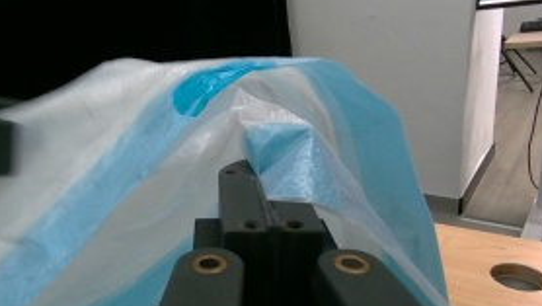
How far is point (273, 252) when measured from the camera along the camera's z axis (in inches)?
3.16

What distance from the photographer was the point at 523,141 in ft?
8.504

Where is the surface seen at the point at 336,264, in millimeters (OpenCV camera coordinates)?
(11, 19, 73)

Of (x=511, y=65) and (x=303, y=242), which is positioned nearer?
(x=303, y=242)

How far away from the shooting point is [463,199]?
6.123ft

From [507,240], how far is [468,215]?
1.406 m

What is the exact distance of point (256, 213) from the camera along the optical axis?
0.087 metres

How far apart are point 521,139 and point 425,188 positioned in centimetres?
105.9

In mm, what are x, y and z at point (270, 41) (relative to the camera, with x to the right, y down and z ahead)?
(-9, -413, 1608)

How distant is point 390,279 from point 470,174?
6.816 feet

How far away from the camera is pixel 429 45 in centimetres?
173.3

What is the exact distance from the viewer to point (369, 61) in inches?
72.87

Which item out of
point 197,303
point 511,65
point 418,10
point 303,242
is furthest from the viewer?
point 511,65

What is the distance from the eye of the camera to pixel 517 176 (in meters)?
2.154

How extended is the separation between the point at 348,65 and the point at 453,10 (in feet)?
1.415

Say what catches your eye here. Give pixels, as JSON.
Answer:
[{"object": "band", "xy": [293, 168]}]

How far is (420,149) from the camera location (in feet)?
6.144

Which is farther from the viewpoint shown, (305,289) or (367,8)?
(367,8)
